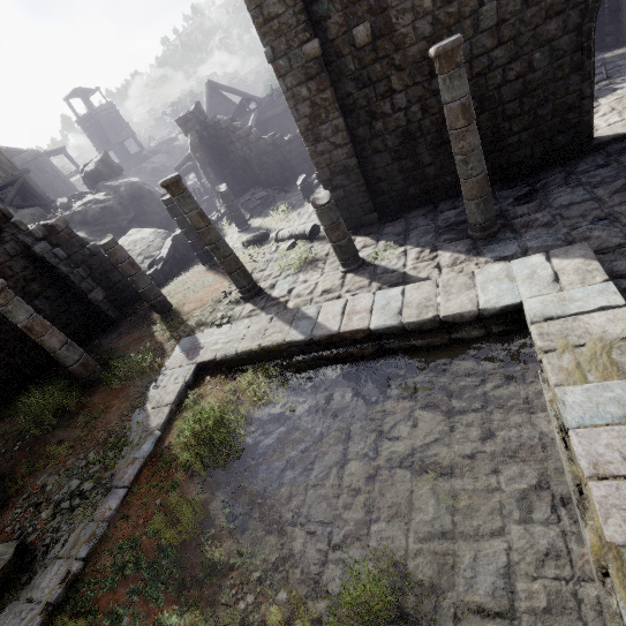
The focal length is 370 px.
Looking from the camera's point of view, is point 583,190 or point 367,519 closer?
point 367,519

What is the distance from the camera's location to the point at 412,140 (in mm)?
10582

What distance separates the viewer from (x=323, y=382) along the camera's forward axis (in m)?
7.58

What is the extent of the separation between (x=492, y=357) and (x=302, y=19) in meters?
8.91

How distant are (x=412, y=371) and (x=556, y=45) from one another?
8.41 metres

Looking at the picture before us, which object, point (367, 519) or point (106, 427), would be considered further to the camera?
point (106, 427)

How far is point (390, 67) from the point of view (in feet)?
31.8

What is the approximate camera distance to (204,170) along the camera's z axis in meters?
21.7

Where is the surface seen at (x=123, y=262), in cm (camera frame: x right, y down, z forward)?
(-598, -156, 1204)

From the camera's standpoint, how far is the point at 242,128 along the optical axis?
21.1 metres

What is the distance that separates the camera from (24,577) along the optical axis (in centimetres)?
623

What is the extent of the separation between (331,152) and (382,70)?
2.32 metres

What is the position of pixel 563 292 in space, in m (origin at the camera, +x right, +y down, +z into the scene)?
(4.02, -0.32, 5.83)

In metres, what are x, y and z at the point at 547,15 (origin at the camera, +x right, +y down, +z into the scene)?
(5.23, -6.59, 8.48)

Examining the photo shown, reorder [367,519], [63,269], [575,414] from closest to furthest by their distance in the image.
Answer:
1. [575,414]
2. [367,519]
3. [63,269]

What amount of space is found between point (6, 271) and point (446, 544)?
13.6m

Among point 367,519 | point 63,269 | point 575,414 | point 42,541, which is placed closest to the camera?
point 575,414

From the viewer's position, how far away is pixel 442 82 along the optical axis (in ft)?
23.6

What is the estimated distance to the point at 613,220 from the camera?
7086mm

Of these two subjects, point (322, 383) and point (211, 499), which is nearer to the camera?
point (211, 499)

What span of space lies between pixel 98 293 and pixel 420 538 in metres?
12.8

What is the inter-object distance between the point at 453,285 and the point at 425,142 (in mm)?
5366

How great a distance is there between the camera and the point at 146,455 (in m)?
7.61
